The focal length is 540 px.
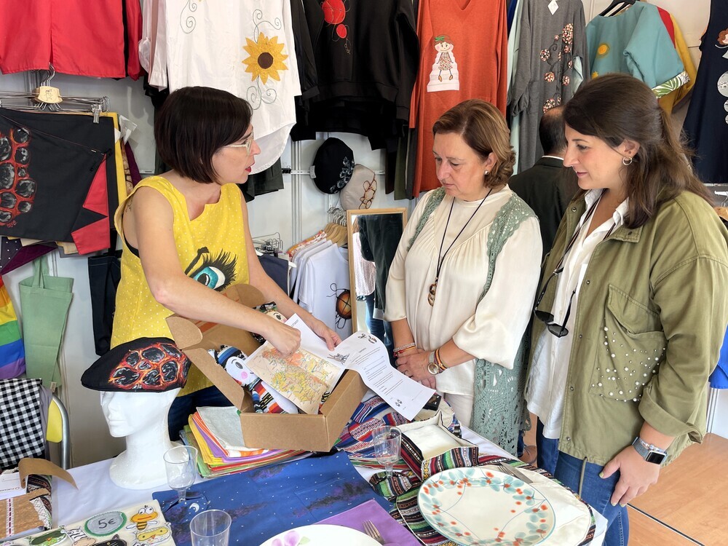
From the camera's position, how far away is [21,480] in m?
1.14

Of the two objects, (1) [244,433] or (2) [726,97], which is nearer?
(1) [244,433]

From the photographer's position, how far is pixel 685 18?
338 cm

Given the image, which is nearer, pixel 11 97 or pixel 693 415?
pixel 693 415

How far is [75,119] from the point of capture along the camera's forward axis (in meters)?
2.14

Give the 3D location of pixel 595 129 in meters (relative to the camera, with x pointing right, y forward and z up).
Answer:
(0.56, 1.31, 0.35)

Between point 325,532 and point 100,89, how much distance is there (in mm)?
2164

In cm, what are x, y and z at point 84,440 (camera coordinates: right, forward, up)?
(-132, 253, -79)

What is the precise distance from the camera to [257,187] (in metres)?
2.61

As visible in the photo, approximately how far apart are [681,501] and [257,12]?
3.01 m

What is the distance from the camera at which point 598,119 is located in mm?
1300

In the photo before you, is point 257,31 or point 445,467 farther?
point 257,31

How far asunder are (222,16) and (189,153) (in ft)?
3.55

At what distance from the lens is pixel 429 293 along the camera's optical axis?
1802mm

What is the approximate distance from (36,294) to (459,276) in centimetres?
181

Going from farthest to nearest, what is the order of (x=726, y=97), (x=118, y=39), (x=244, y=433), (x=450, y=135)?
(x=726, y=97) → (x=118, y=39) → (x=450, y=135) → (x=244, y=433)

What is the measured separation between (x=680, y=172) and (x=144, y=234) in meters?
1.29

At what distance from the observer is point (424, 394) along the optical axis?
148cm

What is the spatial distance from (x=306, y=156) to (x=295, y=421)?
85.8 inches

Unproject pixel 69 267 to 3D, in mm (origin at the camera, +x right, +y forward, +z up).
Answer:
(-1312, 2395, 24)

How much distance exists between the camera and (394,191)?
3.34 meters

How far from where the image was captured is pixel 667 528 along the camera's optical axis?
7.89 feet

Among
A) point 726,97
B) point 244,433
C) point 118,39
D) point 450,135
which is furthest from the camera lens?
point 726,97
